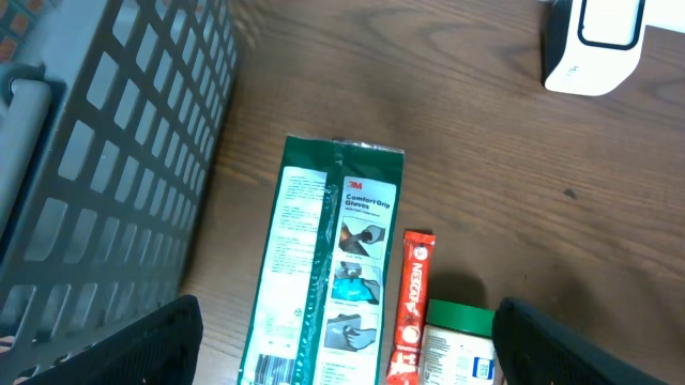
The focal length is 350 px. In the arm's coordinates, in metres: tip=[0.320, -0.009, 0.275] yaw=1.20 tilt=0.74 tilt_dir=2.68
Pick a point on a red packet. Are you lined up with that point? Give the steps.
Red packet: at (420, 242)
Where the gripper would land if lowered vertically: (322, 299)
Gap right in the picture ≈ 0.104 m
Gap up in the picture ≈ 0.060 m
Picture right, in the arm's axes = (cos(yaw), sin(yaw)) = (cos(1.20), sin(1.20)) = (0.362, 0.932)
Picture up, in the arm's axes = (-sin(yaw), cos(yaw)) = (-0.932, 0.362)
Move = gap right × picture right + gap up × picture up = 0.104 × (0.362, 0.932) + 0.060 × (-0.932, 0.362) = (-0.018, 0.119) m
Target = tip + move = (0.320, -0.009) + (-0.018, 0.119) = (0.302, 0.110) m
Distance to move = √((-0.018)² + 0.119²) = 0.120 m
Lined up (within 0.02 m)? 0.120 ≥ 0.02, so no
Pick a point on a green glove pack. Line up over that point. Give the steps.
Green glove pack: at (315, 333)
Where the gripper would land if lowered vertically: (322, 299)
Gap right in the picture ≈ -0.007 m
Gap up in the picture ≈ -0.033 m
Picture right, in the arm's axes = (cos(yaw), sin(yaw)) = (cos(1.20), sin(1.20)) = (0.362, 0.932)
Picture up, in the arm's axes = (-sin(yaw), cos(yaw)) = (-0.932, 0.362)
Move = gap right × picture right + gap up × picture up = -0.007 × (0.362, 0.932) + (-0.033) × (-0.932, 0.362) = (0.028, -0.018) m
Target = tip + move = (0.320, -0.009) + (0.028, -0.018) = (0.348, -0.027) m
Distance to move = √(0.028² + (-0.018)²) = 0.033 m
Lined up before moving (within 0.02 m)? 0.033 ≥ 0.02, so no
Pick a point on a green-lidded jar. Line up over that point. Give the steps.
Green-lidded jar: at (457, 348)
Where the gripper would land if lowered vertically: (322, 299)
Gap right in the picture ≈ 0.117 m
Gap up in the picture ≈ -0.039 m
Picture right, in the arm's axes = (cos(yaw), sin(yaw)) = (cos(1.20), sin(1.20)) = (0.362, 0.932)
Picture up, in the arm's axes = (-sin(yaw), cos(yaw)) = (-0.932, 0.362)
Move = gap right × picture right + gap up × picture up = 0.117 × (0.362, 0.932) + (-0.039) × (-0.932, 0.362) = (0.079, 0.095) m
Target = tip + move = (0.320, -0.009) + (0.079, 0.095) = (0.399, 0.086) m
Distance to move = √(0.079² + 0.095²) = 0.124 m
Lined up before moving (within 0.02 m)? 0.124 ≥ 0.02, so no
